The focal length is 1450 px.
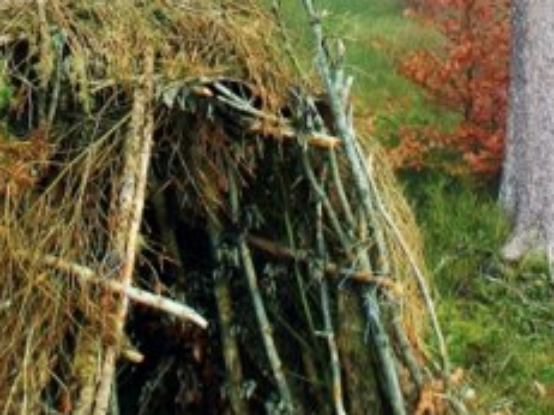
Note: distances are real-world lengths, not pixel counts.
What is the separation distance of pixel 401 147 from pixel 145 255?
344 centimetres

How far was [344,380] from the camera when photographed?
507cm

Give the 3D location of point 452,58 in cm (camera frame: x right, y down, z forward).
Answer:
(112, -95, 935)

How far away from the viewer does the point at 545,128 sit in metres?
8.31

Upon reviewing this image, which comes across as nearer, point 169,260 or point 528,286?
point 169,260

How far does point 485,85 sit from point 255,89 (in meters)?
4.54

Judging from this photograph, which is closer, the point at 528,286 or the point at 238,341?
the point at 238,341

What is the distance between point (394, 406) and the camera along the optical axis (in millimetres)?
4837

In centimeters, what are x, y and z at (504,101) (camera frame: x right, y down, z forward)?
(145, -67, 925)

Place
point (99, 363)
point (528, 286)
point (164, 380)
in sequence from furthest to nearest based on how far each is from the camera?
point (528, 286)
point (164, 380)
point (99, 363)

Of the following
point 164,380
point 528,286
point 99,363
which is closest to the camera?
point 99,363

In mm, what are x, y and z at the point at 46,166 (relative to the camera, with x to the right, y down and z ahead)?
(-804, -142, 5041)

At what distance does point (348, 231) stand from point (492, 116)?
4375 millimetres

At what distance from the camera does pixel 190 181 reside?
203 inches

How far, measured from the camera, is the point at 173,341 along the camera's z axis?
564 centimetres

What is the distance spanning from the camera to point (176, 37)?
5.17 m

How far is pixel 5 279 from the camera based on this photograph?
4876mm

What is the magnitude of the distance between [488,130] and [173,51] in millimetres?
4481

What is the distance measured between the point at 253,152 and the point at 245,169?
16 cm

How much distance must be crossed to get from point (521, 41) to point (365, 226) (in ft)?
12.2

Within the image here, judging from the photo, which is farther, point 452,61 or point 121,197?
point 452,61

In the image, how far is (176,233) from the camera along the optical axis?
561 cm

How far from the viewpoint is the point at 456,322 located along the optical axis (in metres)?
7.23
